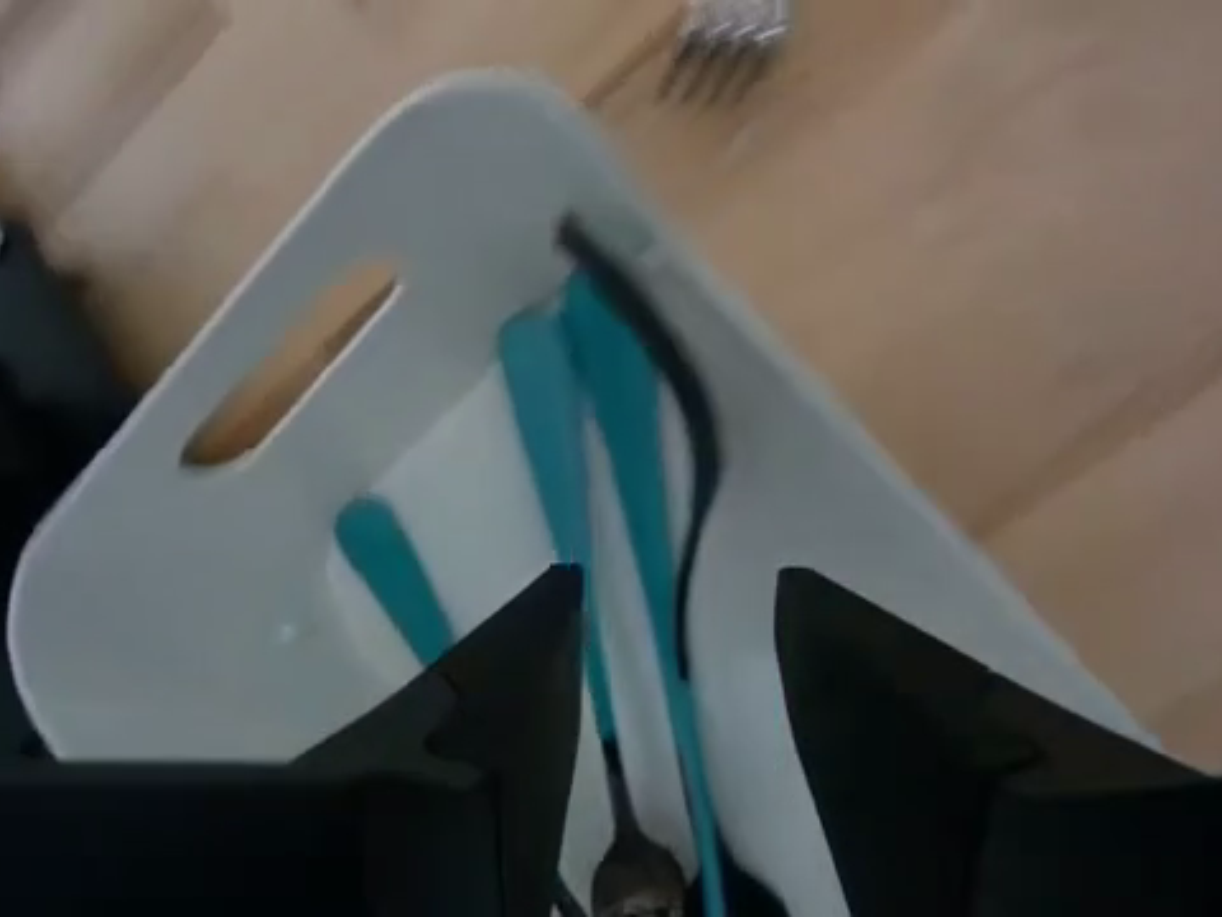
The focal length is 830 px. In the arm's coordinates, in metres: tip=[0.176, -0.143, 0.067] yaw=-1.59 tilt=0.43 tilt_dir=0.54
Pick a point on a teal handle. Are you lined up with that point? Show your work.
Teal handle: pixel (370, 536)
Going straight down, the gripper lands at: (745, 554)
Offset right in the image ~ -0.096 m
Offset up in the image ~ 0.003 m
Image right, in the arm's axes = (cos(yaw), sin(yaw)) = (cos(-1.59), sin(-1.59)) = (-0.019, -1.000)
Image up, in the arm's axes = (-sin(yaw), cos(yaw)) = (1.000, -0.019)
Move = offset right * image right + offset up * image up = -0.096 * (-0.019, -1.000) + 0.003 * (1.000, -0.019) = (0.005, 0.096) m
Target = tip + move = (0.176, -0.143) + (0.005, 0.096) = (0.181, -0.047) m
Distance to move = sqrt(0.005**2 + 0.096**2) = 0.096 m
Lined up (within 0.02 m)? 0.096 >= 0.02, so no
